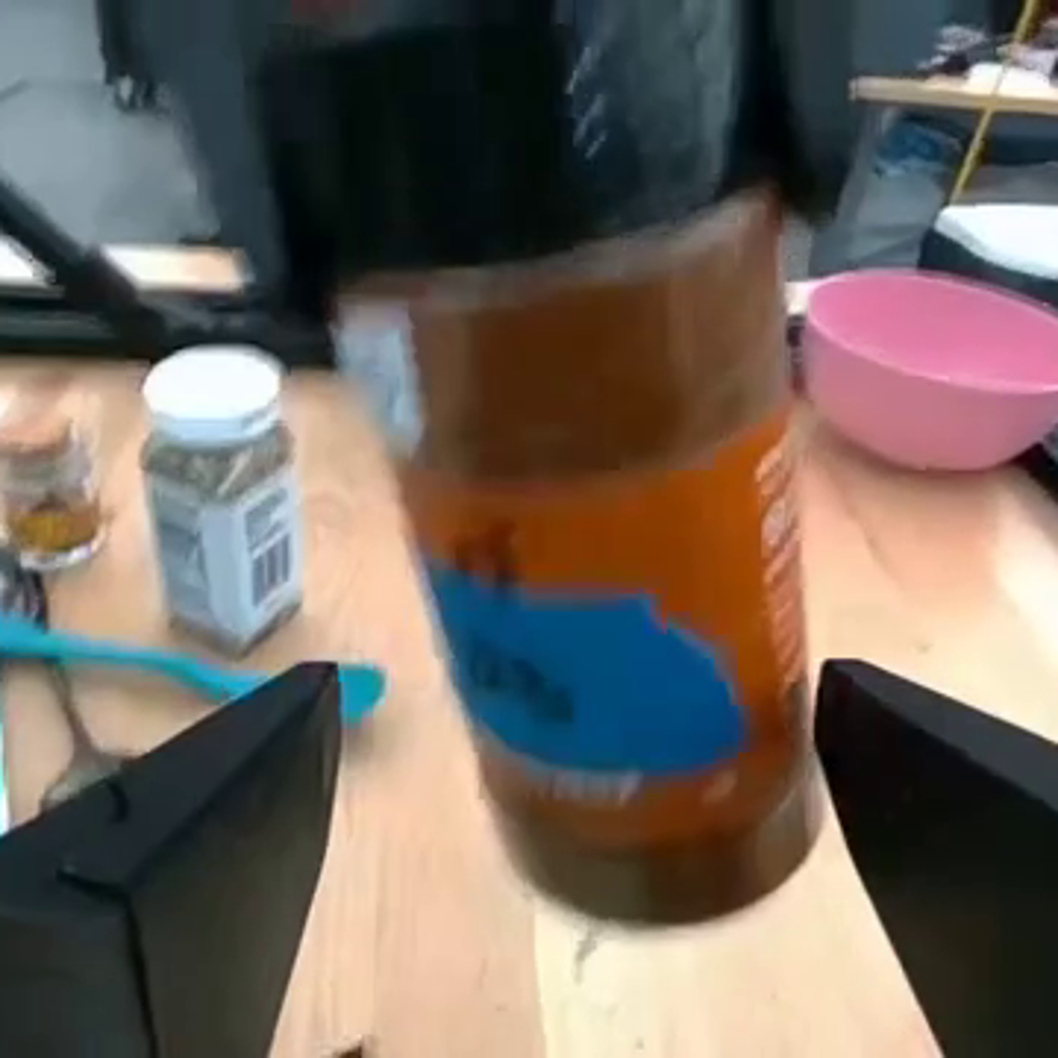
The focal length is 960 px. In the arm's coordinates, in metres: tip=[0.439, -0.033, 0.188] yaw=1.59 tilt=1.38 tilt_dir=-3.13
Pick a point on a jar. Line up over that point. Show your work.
Jar: pixel (612, 589)
Going straight down, the gripper lands at: (575, 695)
Error right in the image ≈ 0.000 m
Error up in the image ≈ -0.015 m (measured in the arm's xy plane; from this camera angle, the point appears above the landing spot)
Image right, in the arm's axes = (cos(yaw), sin(yaw)) = (cos(1.59), sin(1.59)) = (-0.019, 1.000)
Image up, in the arm's axes = (-sin(yaw), cos(yaw)) = (-1.000, -0.019)
Move = error right × image right + error up × image up = 0.000 × (-0.019, 1.000) + (-0.015) × (-1.000, -0.019) = (0.015, 0.000) m
Goal = tip + move = (0.439, -0.033) + (0.015, 0.000) = (0.454, -0.033) m
Distance to move = √(0.015² + 0.000²) = 0.015 m
Lined up before moving (within 0.02 m)? 0.015 < 0.02, so yes
